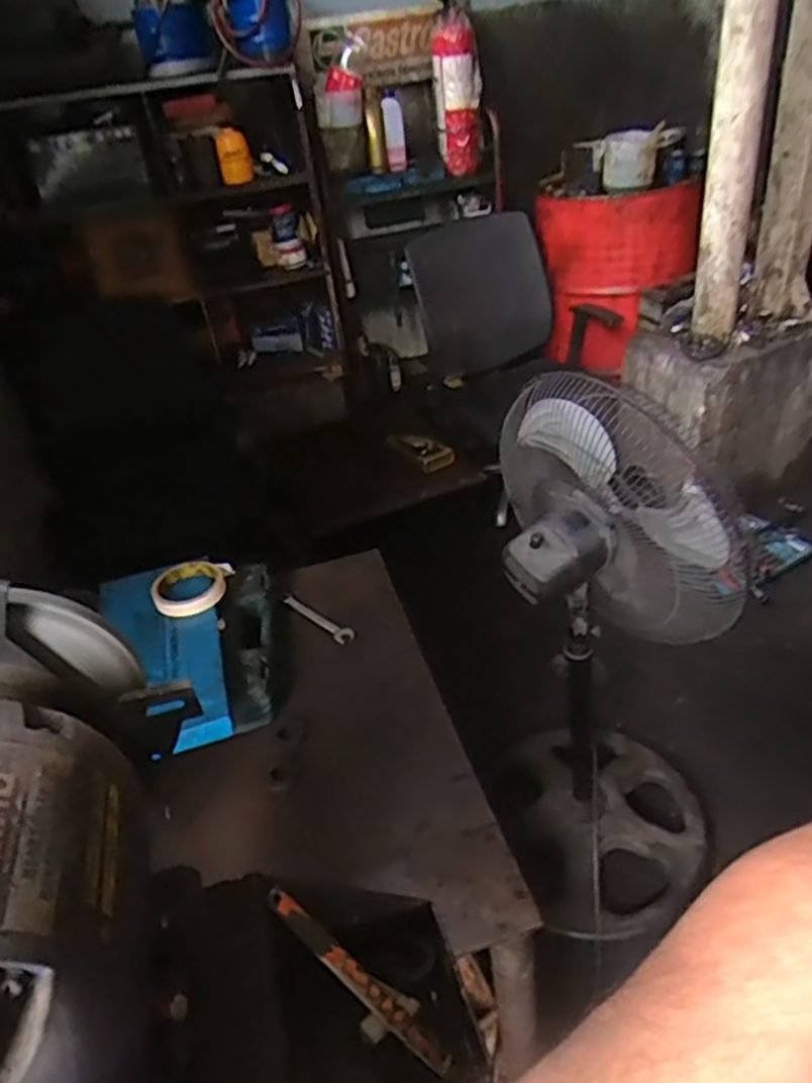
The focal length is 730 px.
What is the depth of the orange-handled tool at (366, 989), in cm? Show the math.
Edges: (272, 909), (452, 1060)
True size parallel to the image plane: about 13.3 cm
Apparent size = sqrt((452 - 272)^2 + (1060 - 909)^2) = 235 px
Depth = focal length * true size / apparent size = 730 * 13.3 / 235 = 41.3 cm
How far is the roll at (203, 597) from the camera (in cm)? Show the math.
Edges: (152, 600), (233, 573)
True size parallel to the image plane: about 11.1 cm
Apparent size = sqrt((233 - 152)^2 + (600 - 573)^2) = 85 px
Depth = focal length * true size / apparent size = 730 * 11.1 / 85 = 95.3 cm
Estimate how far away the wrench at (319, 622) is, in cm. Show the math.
Edges: (282, 599), (353, 640)
True size parallel to the image plane: about 11.4 cm
Apparent size = sqrt((353 - 282)^2 + (640 - 599)^2) = 82 px
Depth = focal length * true size / apparent size = 730 * 11.4 / 82 = 101.5 cm
